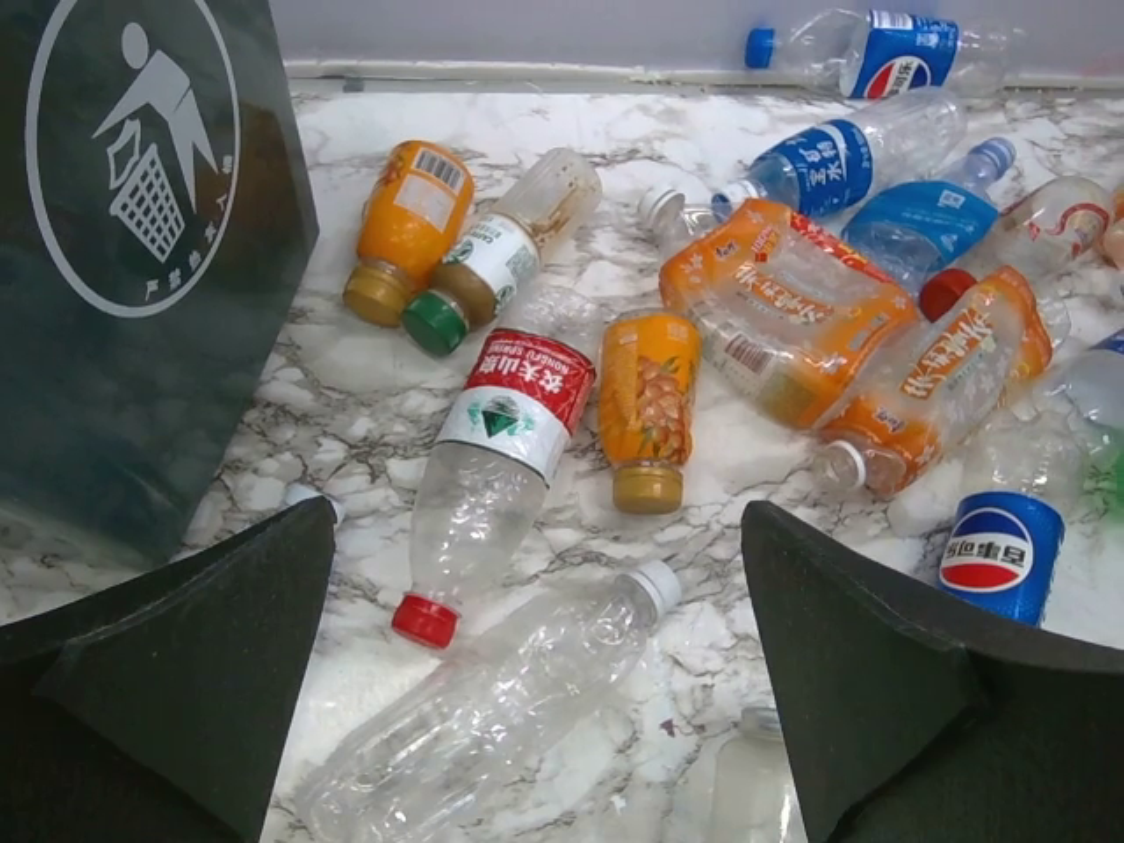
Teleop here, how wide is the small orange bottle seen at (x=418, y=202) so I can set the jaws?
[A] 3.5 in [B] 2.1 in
[B]
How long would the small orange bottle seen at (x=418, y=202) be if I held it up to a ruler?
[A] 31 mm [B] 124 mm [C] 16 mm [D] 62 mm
[B]
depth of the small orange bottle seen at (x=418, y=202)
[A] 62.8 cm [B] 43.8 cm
[B]
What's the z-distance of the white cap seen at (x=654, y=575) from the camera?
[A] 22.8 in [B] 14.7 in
[B]
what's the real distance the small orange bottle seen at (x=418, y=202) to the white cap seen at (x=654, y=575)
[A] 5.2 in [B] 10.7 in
[B]
